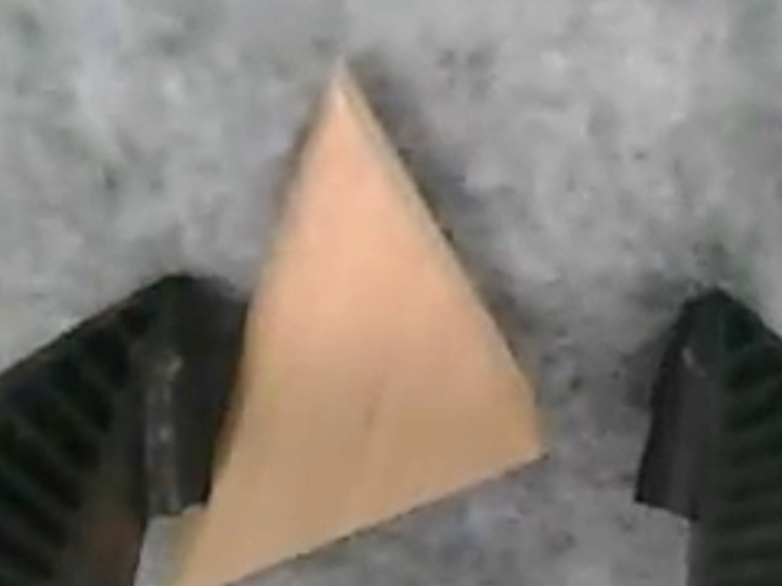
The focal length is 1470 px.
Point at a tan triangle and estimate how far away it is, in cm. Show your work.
Position in the image: (379, 402)
Opposite edges: (246, 332), (538, 426)
Size in the image = sqrt((538 - 246)^2 + (426 - 332)^2) = 307 px
Actual size: about 2.4 cm
Depth = focal length * actual size / size in the image = 1470 * 2.4 / 307 = 11.5 cm
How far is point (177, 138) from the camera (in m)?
0.11
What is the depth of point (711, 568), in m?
0.09
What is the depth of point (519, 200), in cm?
11.1
